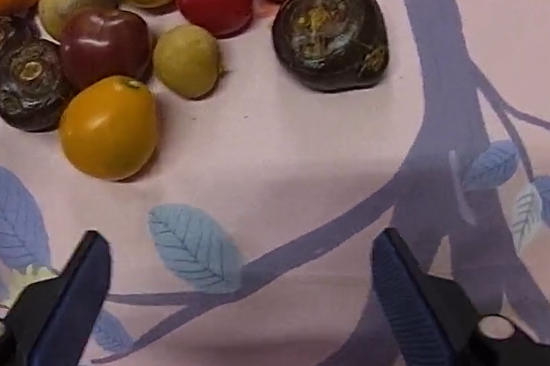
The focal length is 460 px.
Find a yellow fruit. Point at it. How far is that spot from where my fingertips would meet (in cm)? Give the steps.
Where the fingertips would meet: at (248, 247), depth ≈ 12.9 cm
Yellow fruit: at (109, 125), depth ≈ 16.3 cm
Ahead = object depth − fingertip depth = 16.3 − 12.9 = 3.4 cm
Right of the fingertips ≈ -5.0 cm
Down from the fingertips ≈ -3.5 cm
Distance = √(ahead² + right² + down²) = √(3.4² + (-5.0)² + (-3.5)²) = 7.0 cm
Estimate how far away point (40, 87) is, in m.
0.194
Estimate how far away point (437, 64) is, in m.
0.178
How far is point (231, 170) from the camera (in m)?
0.181
